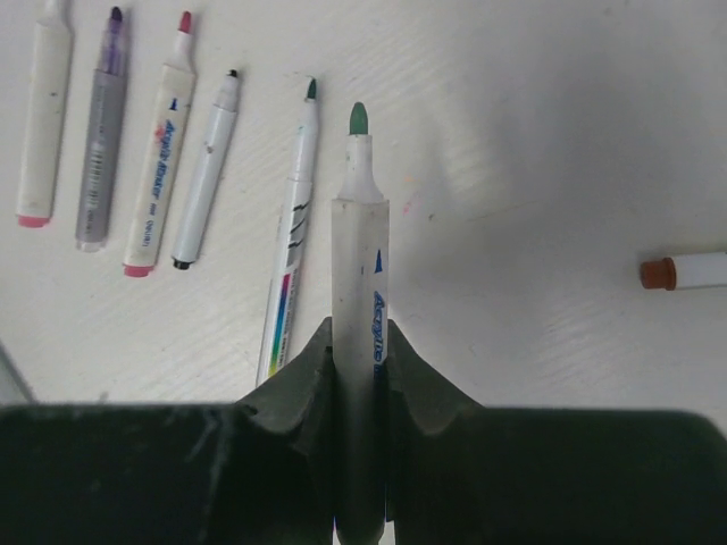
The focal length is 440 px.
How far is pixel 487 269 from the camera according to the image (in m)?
0.158

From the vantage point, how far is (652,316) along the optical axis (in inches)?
5.72

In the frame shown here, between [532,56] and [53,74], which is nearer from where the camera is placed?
[532,56]

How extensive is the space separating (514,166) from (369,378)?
9.1cm

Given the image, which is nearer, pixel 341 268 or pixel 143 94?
pixel 341 268

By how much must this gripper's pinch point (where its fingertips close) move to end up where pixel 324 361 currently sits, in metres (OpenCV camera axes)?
(-0.008, 0.002, -0.047)

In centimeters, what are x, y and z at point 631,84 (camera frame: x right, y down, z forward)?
(8.0, -5.8, 13.2)

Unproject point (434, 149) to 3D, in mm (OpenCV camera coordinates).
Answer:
(24, -44, 154)

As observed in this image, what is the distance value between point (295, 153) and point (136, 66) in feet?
0.275

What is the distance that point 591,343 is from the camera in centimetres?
15.3

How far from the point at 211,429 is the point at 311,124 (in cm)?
14.4

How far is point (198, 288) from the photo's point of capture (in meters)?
0.200

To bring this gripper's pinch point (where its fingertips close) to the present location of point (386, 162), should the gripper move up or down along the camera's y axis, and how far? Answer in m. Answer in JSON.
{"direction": "up", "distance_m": 0.059}

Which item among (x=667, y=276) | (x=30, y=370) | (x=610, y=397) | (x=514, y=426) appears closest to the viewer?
(x=514, y=426)

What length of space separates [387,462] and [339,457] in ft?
0.039

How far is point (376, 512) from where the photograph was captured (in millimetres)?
101

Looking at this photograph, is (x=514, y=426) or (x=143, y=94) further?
(x=143, y=94)

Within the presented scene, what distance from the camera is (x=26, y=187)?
0.673 ft

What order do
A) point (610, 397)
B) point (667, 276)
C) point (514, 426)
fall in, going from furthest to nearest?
point (610, 397)
point (667, 276)
point (514, 426)

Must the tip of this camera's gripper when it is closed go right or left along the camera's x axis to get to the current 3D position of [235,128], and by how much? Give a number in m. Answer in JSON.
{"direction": "left", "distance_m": 0.050}

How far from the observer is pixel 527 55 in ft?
0.456

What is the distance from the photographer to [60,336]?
0.236m

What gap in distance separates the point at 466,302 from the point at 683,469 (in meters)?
0.133

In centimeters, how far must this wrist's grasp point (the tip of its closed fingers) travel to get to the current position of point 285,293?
4.3

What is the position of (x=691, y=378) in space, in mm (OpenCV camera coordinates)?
(109, 34, 146)

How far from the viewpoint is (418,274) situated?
16.7 cm

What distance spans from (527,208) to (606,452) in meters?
0.128
